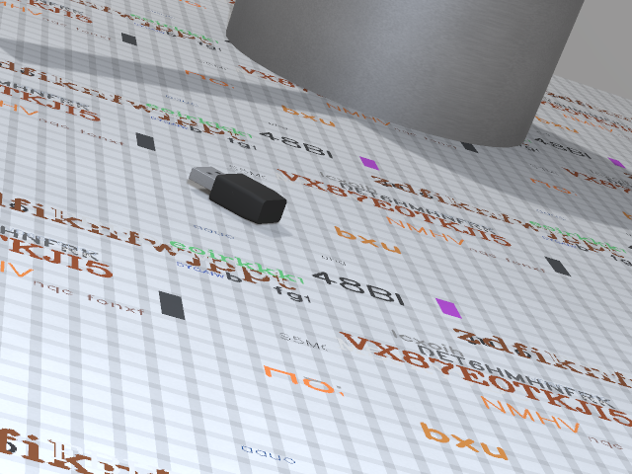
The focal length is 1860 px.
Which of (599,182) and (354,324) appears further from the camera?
(599,182)

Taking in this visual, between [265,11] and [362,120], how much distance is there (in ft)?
0.27

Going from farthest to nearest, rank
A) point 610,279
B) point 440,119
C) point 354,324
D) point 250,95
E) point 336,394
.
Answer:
point 440,119 > point 250,95 > point 610,279 > point 354,324 > point 336,394

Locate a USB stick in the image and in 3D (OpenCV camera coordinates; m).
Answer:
(241, 195), at (-0.026, -0.015, 0.647)

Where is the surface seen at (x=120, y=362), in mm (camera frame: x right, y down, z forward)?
(-51, 33, 485)

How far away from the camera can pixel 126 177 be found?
25.48 inches

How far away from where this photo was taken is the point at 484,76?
35.12 inches

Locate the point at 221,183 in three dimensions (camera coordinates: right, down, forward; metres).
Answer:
(-0.033, -0.019, 0.651)

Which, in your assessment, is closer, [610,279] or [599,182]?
[610,279]

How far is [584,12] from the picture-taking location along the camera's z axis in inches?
163.06

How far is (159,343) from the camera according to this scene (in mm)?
508

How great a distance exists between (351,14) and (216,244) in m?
0.29

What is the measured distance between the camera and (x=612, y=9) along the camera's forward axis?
4112mm

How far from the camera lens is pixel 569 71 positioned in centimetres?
417.1

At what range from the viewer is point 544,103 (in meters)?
1.09

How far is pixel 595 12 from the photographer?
13.548ft

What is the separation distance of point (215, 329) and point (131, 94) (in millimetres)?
249

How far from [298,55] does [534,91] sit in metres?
0.12
